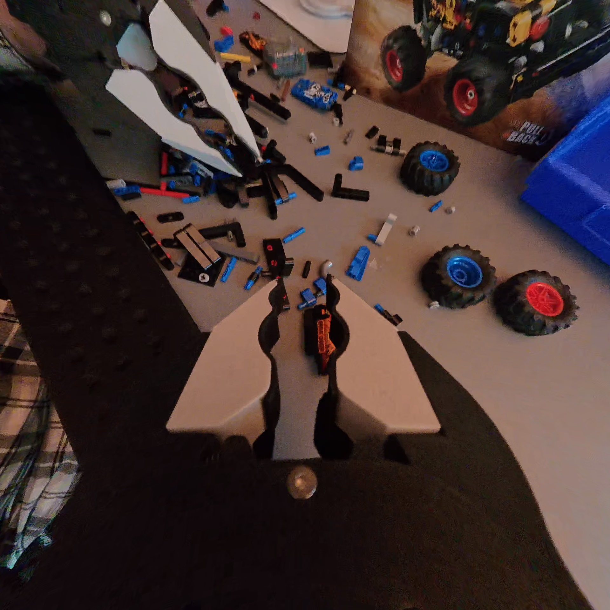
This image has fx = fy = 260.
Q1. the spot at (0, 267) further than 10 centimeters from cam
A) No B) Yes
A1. B)

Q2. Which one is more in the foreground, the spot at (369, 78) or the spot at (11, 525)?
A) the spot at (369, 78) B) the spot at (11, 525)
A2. B)

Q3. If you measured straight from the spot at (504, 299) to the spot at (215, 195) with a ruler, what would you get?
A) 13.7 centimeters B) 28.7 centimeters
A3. B)

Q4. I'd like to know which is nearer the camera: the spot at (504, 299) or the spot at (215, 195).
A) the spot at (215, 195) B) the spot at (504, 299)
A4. B)

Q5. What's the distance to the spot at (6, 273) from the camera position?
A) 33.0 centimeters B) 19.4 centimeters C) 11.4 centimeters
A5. B)

